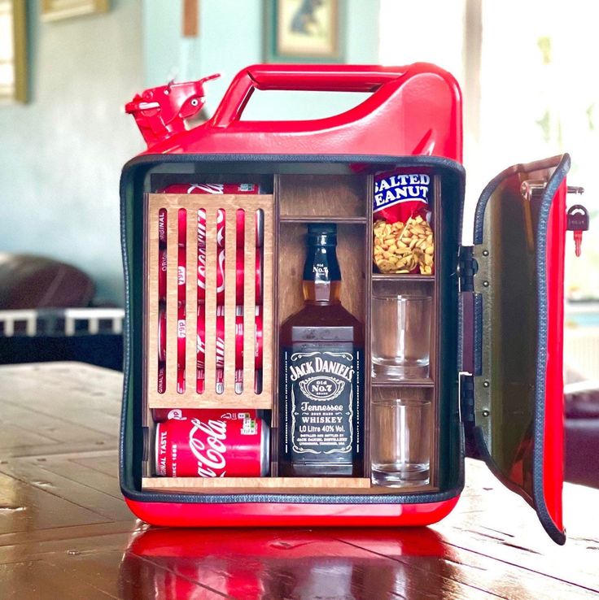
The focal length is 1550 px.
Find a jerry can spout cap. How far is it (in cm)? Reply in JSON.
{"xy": [167, 108], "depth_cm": 158.4}
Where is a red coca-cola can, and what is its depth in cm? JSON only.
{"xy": [212, 448], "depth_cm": 156.6}
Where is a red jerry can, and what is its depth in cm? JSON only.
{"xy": [264, 265], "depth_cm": 158.1}
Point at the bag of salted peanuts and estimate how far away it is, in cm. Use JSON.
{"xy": [403, 223], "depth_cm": 157.7}
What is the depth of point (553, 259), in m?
1.476
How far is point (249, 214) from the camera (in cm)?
158.0
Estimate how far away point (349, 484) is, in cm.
156.7
